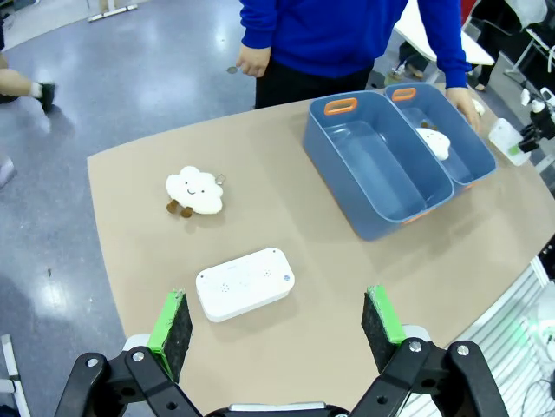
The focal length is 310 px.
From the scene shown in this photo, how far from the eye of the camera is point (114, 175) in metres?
0.531

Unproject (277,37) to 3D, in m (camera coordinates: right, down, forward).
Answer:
(0.000, -0.424, 0.683)

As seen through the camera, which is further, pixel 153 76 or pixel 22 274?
pixel 153 76

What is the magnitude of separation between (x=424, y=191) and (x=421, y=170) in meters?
0.045

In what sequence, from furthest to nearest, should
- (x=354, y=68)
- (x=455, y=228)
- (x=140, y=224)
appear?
(x=354, y=68) > (x=455, y=228) > (x=140, y=224)

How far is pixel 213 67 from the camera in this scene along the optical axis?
200.7 cm

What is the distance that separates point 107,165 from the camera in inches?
21.15

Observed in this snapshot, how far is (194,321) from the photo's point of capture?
17.27 inches

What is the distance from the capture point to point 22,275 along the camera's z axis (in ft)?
3.700

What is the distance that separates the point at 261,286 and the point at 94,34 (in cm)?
269.8

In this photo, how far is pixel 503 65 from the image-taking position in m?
3.621

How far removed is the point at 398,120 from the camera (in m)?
0.603

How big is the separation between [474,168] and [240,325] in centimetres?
63.8

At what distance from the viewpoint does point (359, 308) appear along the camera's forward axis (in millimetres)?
488

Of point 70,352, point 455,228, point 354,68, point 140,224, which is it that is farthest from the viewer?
point 70,352

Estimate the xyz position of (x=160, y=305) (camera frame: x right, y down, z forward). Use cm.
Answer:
(-17.6, 13.9, 44.1)

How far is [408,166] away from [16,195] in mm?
1832

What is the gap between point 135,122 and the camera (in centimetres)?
165.9

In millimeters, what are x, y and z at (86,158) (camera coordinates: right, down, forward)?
(-1045, -298, 1488)

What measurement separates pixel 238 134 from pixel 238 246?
0.240 meters

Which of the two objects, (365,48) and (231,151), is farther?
(365,48)

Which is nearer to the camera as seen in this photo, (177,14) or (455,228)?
(455,228)

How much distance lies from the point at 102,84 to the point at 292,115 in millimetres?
1748
